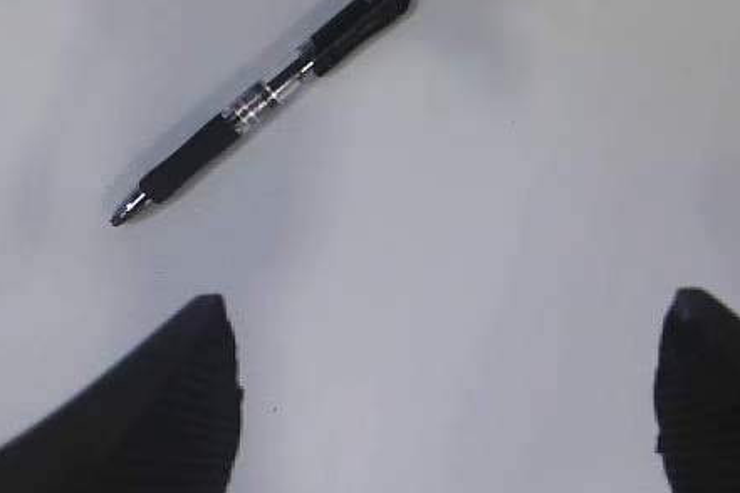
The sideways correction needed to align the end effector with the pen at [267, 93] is 2.4 in to the left.
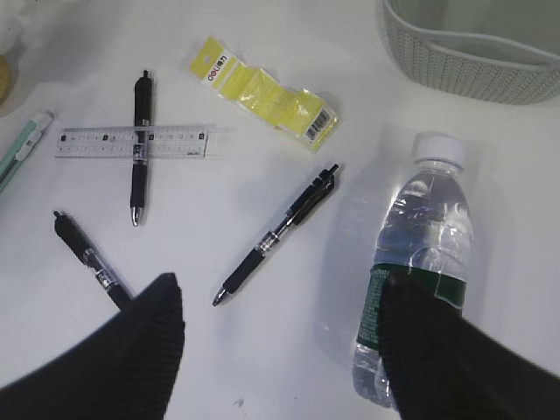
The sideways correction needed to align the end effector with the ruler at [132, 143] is 4.9 in to the left.
